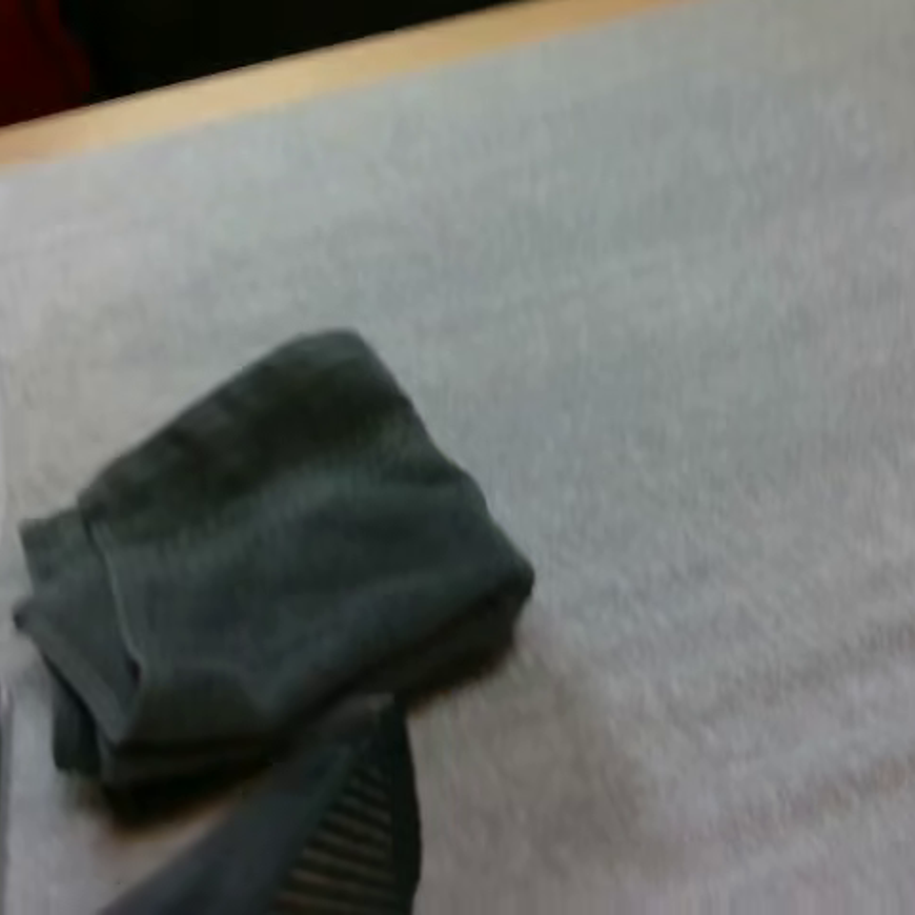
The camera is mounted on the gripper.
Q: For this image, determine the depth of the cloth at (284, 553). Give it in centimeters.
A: 42.2 cm from the camera.
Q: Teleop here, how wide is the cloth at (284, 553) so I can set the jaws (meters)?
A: I'd say 0.156 m.
